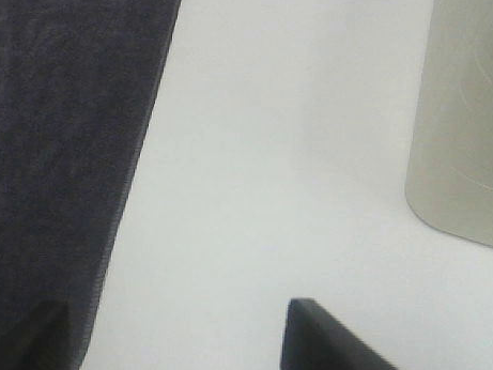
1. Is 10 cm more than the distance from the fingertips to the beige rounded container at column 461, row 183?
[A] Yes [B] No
B
